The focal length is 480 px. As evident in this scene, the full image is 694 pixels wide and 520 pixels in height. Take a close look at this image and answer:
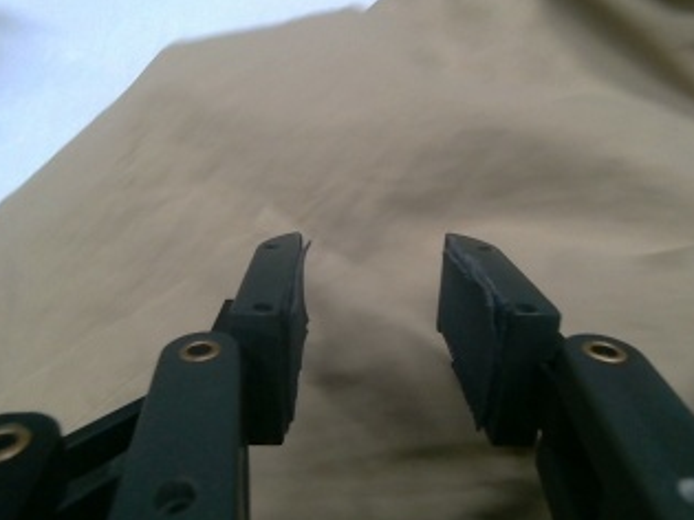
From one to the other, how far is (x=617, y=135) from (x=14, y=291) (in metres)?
0.221

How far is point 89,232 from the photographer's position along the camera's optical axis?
0.172m

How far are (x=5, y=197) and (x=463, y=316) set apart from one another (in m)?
0.194

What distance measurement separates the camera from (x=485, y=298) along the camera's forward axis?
79mm

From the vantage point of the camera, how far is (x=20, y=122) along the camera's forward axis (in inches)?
8.76

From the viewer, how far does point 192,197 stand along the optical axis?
179 mm

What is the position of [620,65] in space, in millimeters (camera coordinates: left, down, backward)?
(-117, -84, -207)

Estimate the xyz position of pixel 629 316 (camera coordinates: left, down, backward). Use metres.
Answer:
(-0.083, 0.017, -0.142)

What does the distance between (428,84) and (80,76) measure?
0.184m

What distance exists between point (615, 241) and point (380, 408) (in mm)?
96

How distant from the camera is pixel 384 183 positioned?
174 mm

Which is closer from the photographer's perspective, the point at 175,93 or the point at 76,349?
the point at 76,349

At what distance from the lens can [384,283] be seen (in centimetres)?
15.3

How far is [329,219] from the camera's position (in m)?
0.170

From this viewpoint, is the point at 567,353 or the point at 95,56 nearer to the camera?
the point at 567,353

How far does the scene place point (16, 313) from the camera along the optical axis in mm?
153

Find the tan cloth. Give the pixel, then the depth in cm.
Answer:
(529, 137), 17.7 cm

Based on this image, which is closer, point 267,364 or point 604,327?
point 267,364
